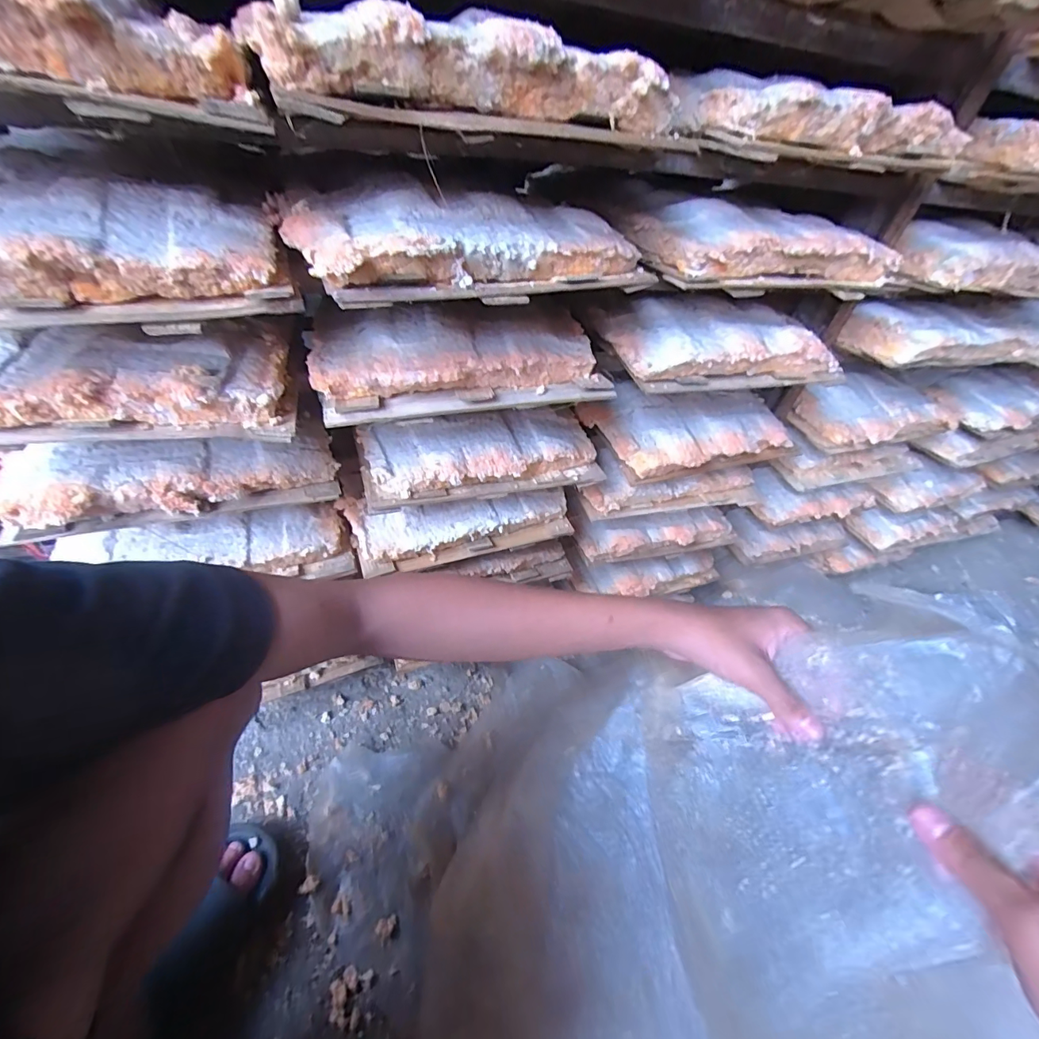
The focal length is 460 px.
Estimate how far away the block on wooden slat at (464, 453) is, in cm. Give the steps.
Edge pixels: (361, 469), (590, 439)
Real size: about 22.2 cm
Apparent size = sqrt((590 - 361)^2 + (469 - 439)^2) = 231 px
Depth = focal length * real size / apparent size = 460 * 22.2 / 231 = 44.2 cm
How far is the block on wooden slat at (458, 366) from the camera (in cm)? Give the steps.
Edge pixels: (308, 372), (590, 341)
Real size: about 22.7 cm
Apparent size = sqrt((590 - 308)^2 + (372 - 341)^2) = 284 px
Depth = focal length * real size / apparent size = 460 * 22.7 / 284 = 36.8 cm
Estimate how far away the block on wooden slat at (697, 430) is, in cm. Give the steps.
Edge pixels: (584, 425), (784, 425)
Real size: about 22.4 cm
Apparent size = 784 - 584 = 200 px
Depth = focal length * real size / apparent size = 460 * 22.4 / 200 = 51.5 cm
